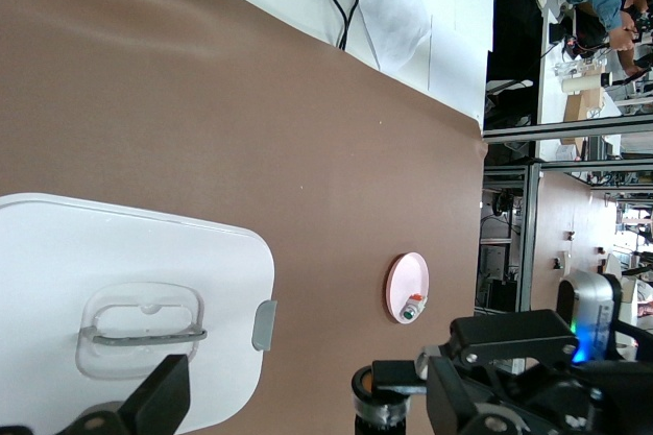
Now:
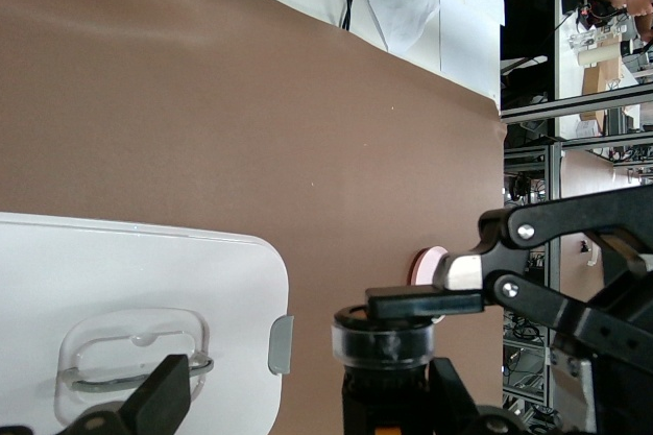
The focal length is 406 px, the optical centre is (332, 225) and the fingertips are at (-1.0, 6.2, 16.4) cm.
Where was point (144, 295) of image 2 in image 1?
[152, 272]
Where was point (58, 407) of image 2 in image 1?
[79, 358]
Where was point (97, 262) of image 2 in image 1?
[116, 241]
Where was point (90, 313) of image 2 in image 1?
[107, 283]
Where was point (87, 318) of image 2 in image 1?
[105, 287]
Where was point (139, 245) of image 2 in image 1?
[148, 229]
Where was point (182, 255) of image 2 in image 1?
[184, 240]
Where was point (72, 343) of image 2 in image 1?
[92, 306]
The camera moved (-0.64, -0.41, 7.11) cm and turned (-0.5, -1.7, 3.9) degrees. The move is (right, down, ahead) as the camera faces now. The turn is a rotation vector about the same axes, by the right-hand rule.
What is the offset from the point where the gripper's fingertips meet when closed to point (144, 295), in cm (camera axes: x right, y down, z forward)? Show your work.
Same point in image 1: (152, 272)
Lens distortion: small
With the camera's turn undone = (152, 272) rotated by (0.5, 1.7, -3.9) degrees = (170, 279)
Disparity in x = 170 − 144 = 26 px
Pixels from centre = 170 − 332 = -162 px
Depth = (focal length × move right − pixels from centre × move ahead) / disparity = (406 × (-0.64) − (-162) × 7.11) / 26 = (-259.84 − (-1151.82)) / 26 = 891.98 / 26 = 34.3 cm
Right of the camera ≈ -16.0 cm
Down from the camera ≈ 6.0 cm
From the fingertips = (right, down, depth) − fingertips = (-16.0, 6.0, 34.3) − (-1.0, 6.2, 16.4) = (-15.0, -0.2, 17.9) cm
Between the fingers? no
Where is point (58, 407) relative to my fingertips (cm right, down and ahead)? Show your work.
Same point in image 1: (79, 358)
Lens distortion: small
With the camera's turn undone = (79, 358) rotated by (0.5, 1.7, -3.9) degrees = (105, 368)
Disparity in x = 105 − 58 = 47 px
Pixels from centre = 105 − 332 = -227 px
Depth = (focal length × move right − pixels from centre × move ahead) / disparity = (406 × (-0.64) − (-227) × 7.11) / 47 = (-259.84 − (-1613.97)) / 47 = 1354.13 / 47 = 28.8 cm
Right of the camera ≈ -19.7 cm
Down from the camera ≈ 13.0 cm
From the fingertips = (right, down, depth) − fingertips = (-19.7, 13.0, 28.8) − (-1.0, 6.2, 16.4) = (-18.7, 6.8, 12.4) cm
Between the fingers? no
